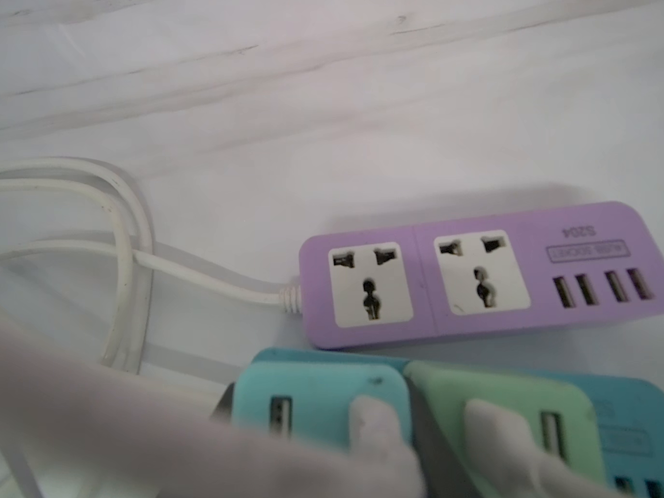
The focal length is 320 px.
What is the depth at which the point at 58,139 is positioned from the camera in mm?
213

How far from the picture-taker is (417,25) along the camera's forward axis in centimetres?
24.5

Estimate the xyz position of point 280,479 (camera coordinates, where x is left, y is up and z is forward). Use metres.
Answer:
(0.010, -0.042, 0.066)

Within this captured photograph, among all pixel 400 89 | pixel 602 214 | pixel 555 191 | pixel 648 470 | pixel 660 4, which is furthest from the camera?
pixel 660 4

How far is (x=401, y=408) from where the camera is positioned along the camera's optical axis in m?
0.077

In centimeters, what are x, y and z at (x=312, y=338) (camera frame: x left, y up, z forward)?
(0.9, -3.5, 14.2)

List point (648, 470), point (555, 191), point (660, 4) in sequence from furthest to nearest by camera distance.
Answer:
point (660, 4)
point (555, 191)
point (648, 470)

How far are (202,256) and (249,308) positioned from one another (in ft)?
0.134

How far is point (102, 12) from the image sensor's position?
0.853 feet

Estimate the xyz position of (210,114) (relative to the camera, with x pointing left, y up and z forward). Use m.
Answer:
(0.087, 0.090, 0.219)

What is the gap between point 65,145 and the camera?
211 millimetres

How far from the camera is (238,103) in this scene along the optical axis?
221mm

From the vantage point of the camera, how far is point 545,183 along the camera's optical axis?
0.197 meters

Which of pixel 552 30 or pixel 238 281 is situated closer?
pixel 238 281

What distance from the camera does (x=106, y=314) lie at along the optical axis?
17.1 cm

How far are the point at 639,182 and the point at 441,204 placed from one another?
112mm

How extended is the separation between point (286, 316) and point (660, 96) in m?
0.268

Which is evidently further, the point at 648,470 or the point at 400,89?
the point at 400,89

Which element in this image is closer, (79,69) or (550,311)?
(550,311)

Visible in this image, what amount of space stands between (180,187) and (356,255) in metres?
0.124

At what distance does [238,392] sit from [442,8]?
0.294 m

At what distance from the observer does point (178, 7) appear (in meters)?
0.259
